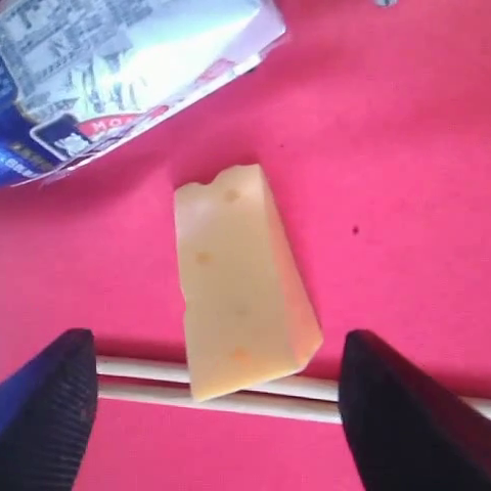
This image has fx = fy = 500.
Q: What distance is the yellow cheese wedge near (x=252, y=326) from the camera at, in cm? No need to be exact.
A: 15 centimetres
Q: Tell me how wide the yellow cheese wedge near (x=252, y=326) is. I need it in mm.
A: 38 millimetres
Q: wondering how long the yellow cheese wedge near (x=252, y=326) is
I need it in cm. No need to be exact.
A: 7 centimetres
